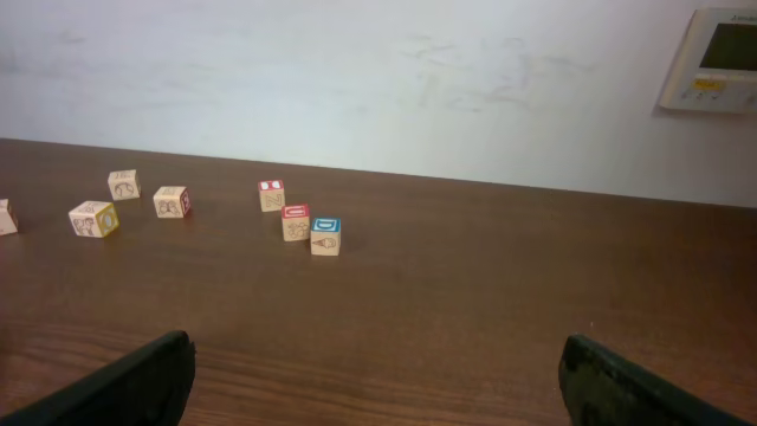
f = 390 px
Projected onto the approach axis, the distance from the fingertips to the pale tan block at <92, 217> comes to 303 mm.
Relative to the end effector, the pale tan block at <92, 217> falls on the left.
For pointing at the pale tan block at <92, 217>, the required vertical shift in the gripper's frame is down.
